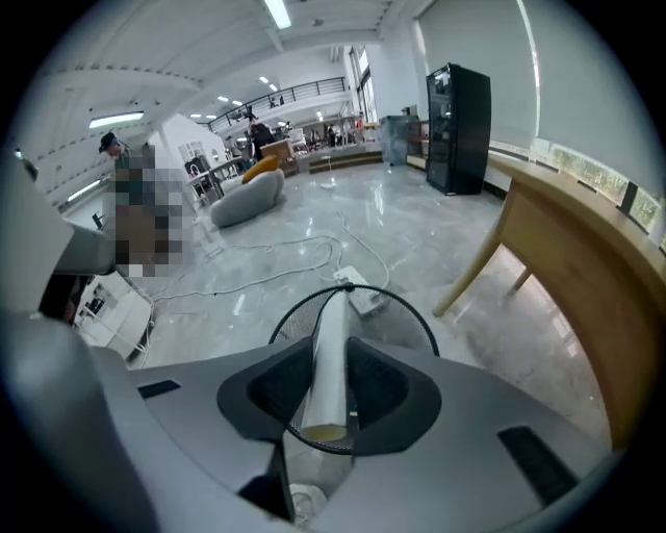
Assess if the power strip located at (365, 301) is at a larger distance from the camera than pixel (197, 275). no
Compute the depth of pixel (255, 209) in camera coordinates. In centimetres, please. Estimated at 140.2 cm.
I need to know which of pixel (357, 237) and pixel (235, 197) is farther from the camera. Pixel (235, 197) is the more distant one.
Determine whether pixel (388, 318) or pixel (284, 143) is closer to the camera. pixel (388, 318)
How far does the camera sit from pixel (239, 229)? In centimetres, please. Roughly 131.0 cm from the viewpoint.
